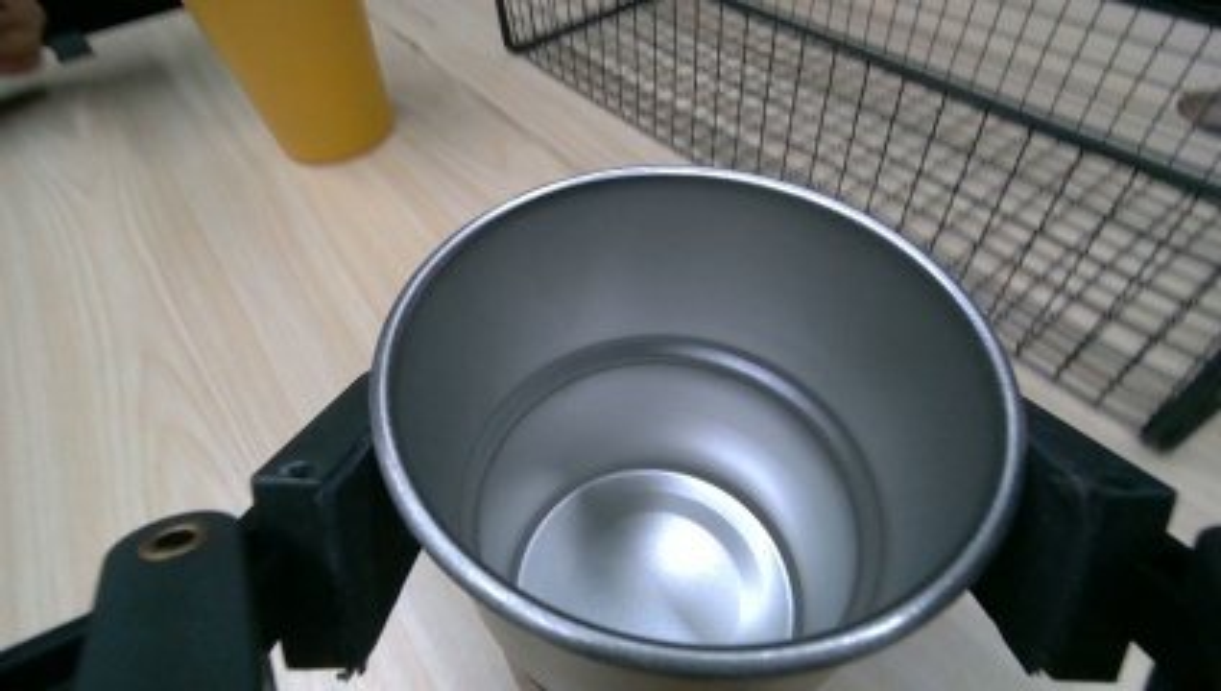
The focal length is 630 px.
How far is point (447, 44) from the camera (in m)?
0.395
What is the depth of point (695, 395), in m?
0.114
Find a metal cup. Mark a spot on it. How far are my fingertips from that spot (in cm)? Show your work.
Where the fingertips would meet: pixel (658, 393), depth ≈ 11.2 cm
Metal cup: pixel (698, 410), depth ≈ 11.6 cm
Ahead = object depth − fingertip depth = 11.6 − 11.2 = 0.4 cm
Right of the fingertips ≈ 0.8 cm
Down from the fingertips ≈ 0.3 cm
Total distance = √(ahead² + right² + down²) = √(0.4² + 0.8² + 0.3²) = 0.9 cm
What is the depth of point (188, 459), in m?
0.207
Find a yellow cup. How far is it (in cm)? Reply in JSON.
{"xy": [295, 44], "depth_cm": 26.6}
